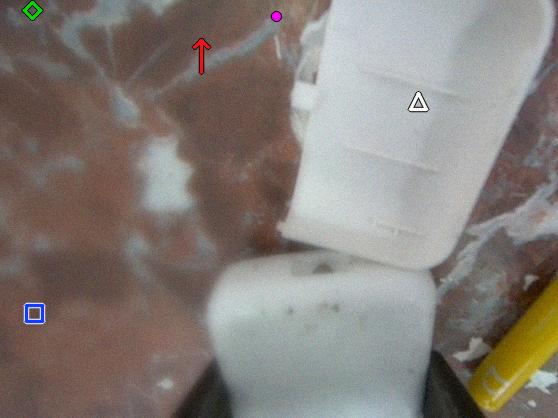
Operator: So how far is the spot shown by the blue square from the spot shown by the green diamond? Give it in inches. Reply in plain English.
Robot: The 3D distance between the spot shown by the blue square and the spot shown by the green diamond comes to 3.6 inches.
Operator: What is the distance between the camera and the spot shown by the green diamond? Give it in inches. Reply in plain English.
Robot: Seen from the camera, the spot shown by the green diamond lies at a depth of 3.0 inches.
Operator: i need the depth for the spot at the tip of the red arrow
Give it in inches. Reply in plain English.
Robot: Measured from the camera, the spot at the tip of the red arrow is 2.8 inches away.
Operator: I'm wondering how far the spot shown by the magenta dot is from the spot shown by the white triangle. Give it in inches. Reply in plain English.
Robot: Between the spot shown by the white triangle and the spot shown by the magenta dot, the distance is 1.3 inches.
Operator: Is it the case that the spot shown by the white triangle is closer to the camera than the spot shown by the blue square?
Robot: yes
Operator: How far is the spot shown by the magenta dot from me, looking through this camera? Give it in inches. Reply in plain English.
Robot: The distance between the camera and the spot shown by the magenta dot comes out to 2.5 inches.
